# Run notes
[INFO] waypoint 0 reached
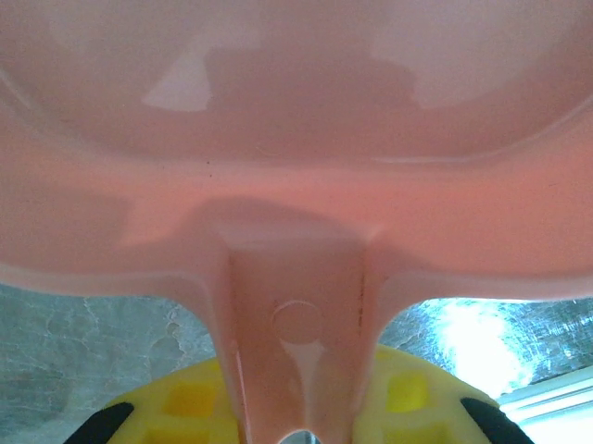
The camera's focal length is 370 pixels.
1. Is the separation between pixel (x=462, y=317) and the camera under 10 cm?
no
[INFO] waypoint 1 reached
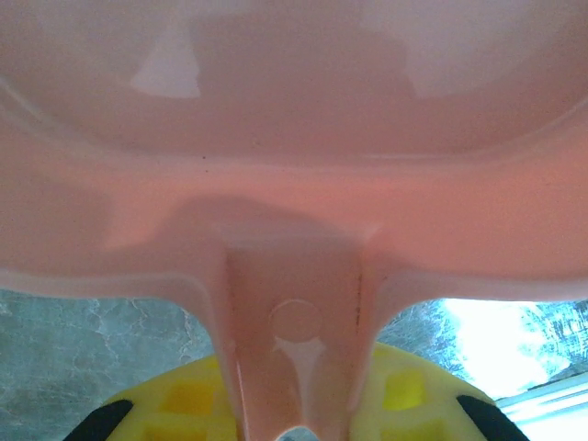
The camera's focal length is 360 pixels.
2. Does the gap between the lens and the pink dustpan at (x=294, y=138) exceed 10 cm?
no
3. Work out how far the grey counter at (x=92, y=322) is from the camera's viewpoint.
From the viewpoint of this photo, the grey counter at (x=92, y=322) is 14.9 cm away.
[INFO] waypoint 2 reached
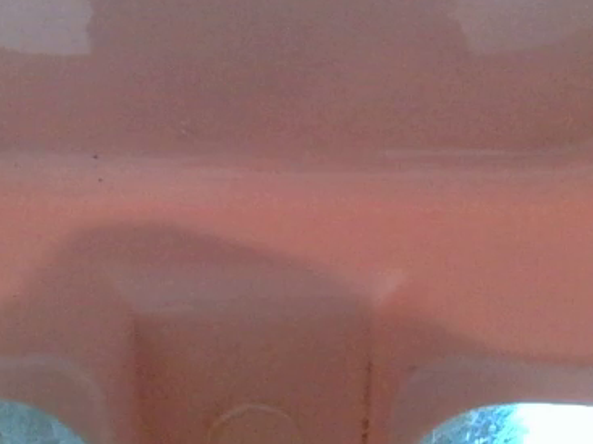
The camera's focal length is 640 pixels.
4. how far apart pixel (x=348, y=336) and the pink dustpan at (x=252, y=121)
The pink dustpan at (x=252, y=121) lies at a distance from pixel (x=348, y=336) of about 3.1 cm.
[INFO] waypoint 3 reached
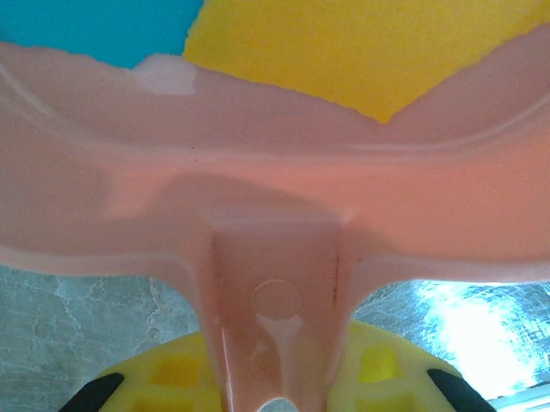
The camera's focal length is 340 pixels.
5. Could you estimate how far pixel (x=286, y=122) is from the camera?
The z-distance from the camera to pixel (x=286, y=122) is 7.3 cm.
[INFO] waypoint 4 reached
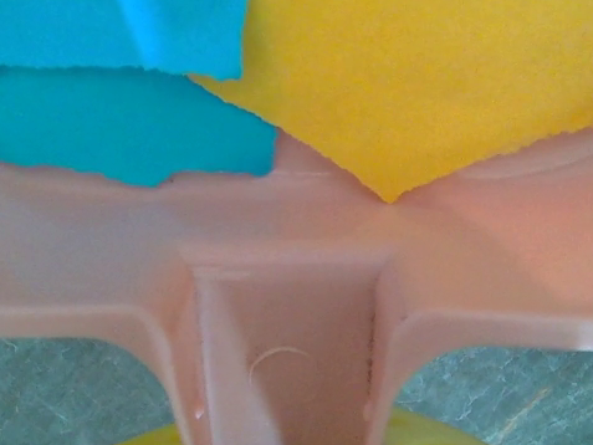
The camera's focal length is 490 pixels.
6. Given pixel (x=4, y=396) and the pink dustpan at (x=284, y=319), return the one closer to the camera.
Between the pink dustpan at (x=284, y=319) and pixel (x=4, y=396), the nearer to the camera turns out to be the pink dustpan at (x=284, y=319).
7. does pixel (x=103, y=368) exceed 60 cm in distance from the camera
no
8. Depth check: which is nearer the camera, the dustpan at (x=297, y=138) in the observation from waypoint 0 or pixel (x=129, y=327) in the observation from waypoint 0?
Between pixel (x=129, y=327) in the observation from waypoint 0 and the dustpan at (x=297, y=138) in the observation from waypoint 0, the nearer to the camera turns out to be the dustpan at (x=297, y=138) in the observation from waypoint 0.
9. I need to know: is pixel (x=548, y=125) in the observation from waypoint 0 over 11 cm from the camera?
no
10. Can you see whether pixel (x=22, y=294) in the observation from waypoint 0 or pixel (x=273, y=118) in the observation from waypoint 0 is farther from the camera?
Of pixel (x=22, y=294) in the observation from waypoint 0 and pixel (x=273, y=118) in the observation from waypoint 0, the one sitting further away is pixel (x=22, y=294) in the observation from waypoint 0.
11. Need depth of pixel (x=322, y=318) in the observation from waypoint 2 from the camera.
By my estimate, pixel (x=322, y=318) in the observation from waypoint 2 is 5.6 cm from the camera.
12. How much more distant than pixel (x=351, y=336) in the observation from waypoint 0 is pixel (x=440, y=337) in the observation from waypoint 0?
From the camera, pixel (x=440, y=337) in the observation from waypoint 0 is more distant than pixel (x=351, y=336) in the observation from waypoint 0 by 11.6 cm.
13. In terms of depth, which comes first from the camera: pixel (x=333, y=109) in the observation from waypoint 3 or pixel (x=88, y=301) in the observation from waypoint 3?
Weighing pixel (x=333, y=109) in the observation from waypoint 3 against pixel (x=88, y=301) in the observation from waypoint 3 for camera distance, the nearer is pixel (x=333, y=109) in the observation from waypoint 3.
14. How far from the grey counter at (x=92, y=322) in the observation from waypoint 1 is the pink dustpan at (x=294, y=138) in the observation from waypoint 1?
In the real scene, the pink dustpan at (x=294, y=138) in the observation from waypoint 1 and the grey counter at (x=92, y=322) in the observation from waypoint 1 are separated by 12.5 cm, point to point.
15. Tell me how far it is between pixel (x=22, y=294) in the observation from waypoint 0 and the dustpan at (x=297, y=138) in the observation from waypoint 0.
Going straight from pixel (x=22, y=294) in the observation from waypoint 0 to the dustpan at (x=297, y=138) in the observation from waypoint 0 covers 13.3 cm.
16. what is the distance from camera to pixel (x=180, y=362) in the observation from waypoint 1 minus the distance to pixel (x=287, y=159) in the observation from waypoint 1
From the viewpoint, pixel (x=180, y=362) in the observation from waypoint 1 is farther than pixel (x=287, y=159) in the observation from waypoint 1 by approximately 10.3 cm.
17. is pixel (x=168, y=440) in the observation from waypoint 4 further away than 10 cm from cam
no
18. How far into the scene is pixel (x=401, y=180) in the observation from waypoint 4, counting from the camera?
Pixel (x=401, y=180) in the observation from waypoint 4 lies at roughly 7.0 cm from the camera.
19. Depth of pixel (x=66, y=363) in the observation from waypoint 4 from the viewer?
The range from the camera to pixel (x=66, y=363) in the observation from waypoint 4 is 35.7 cm.
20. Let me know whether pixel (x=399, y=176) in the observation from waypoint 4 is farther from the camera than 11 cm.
no
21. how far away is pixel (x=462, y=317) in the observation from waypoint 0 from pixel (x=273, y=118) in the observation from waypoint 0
From pixel (x=273, y=118) in the observation from waypoint 0 to pixel (x=462, y=317) in the observation from waypoint 0 it is 13.9 cm.
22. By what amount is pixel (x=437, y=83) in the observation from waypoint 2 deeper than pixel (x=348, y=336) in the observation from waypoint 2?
From the viewpoint, pixel (x=437, y=83) in the observation from waypoint 2 is farther than pixel (x=348, y=336) in the observation from waypoint 2 by approximately 2.1 cm.
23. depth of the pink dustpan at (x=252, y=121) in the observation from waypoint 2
Relative to the camera, the pink dustpan at (x=252, y=121) in the observation from waypoint 2 sits at a depth of 7.6 cm.
